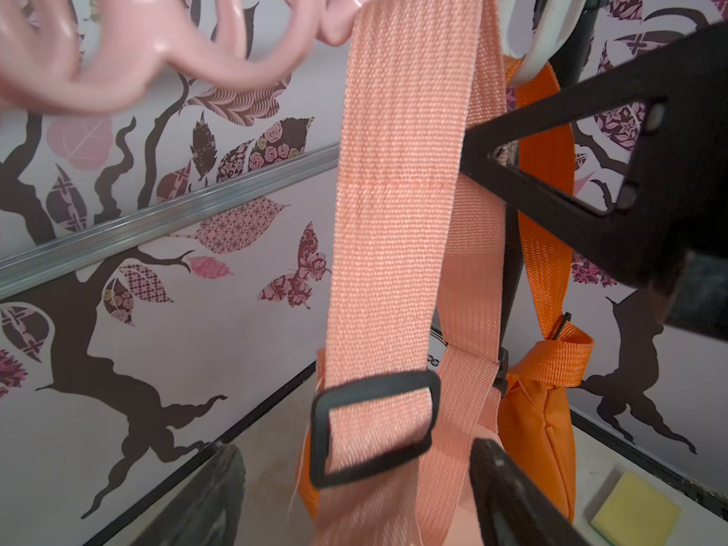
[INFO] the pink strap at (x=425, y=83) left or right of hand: right
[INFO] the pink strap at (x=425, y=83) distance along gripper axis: 1.5 in
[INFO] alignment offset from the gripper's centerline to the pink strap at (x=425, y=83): 0.8 in right / 3.6 in up
